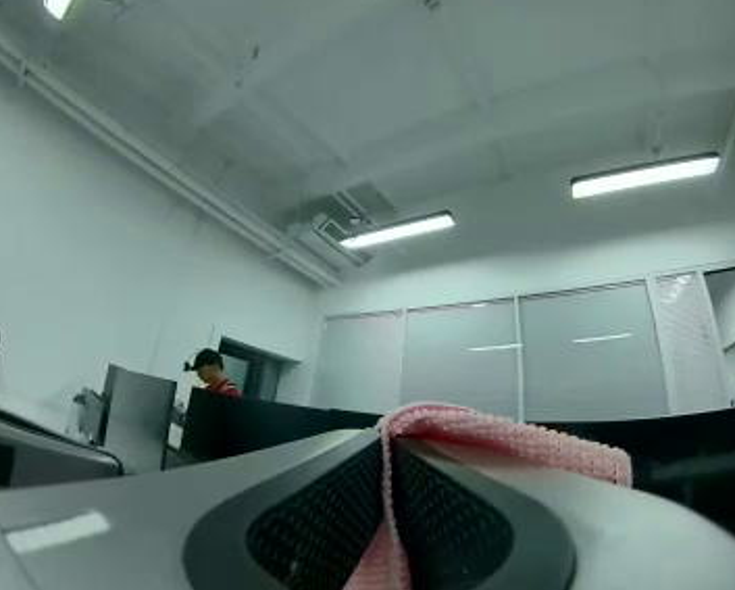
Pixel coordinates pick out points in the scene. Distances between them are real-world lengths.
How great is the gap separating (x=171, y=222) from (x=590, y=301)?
3924mm

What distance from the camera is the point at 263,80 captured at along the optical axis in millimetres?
2025

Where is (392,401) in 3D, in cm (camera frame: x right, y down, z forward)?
(24.1, 106.7, 306.0)

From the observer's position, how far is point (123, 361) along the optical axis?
89.70 inches

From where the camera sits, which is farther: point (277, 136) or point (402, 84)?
point (277, 136)

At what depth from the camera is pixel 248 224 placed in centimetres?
301.6

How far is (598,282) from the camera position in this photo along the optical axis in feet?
7.617

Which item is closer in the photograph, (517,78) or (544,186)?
(517,78)

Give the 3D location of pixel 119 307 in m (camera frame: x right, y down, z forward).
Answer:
(-2.092, 0.126, 2.307)

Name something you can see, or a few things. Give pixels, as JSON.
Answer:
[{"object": "cloth", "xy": [390, 559]}]

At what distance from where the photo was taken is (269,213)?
12.005 ft

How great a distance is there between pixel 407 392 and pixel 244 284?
82.58 inches

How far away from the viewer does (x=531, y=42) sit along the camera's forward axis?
169.4 cm

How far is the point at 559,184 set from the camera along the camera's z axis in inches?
110.70

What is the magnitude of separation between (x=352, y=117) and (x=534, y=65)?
1590 mm

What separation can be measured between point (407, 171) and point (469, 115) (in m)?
0.981

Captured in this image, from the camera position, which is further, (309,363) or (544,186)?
(309,363)

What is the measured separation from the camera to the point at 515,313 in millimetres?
2678
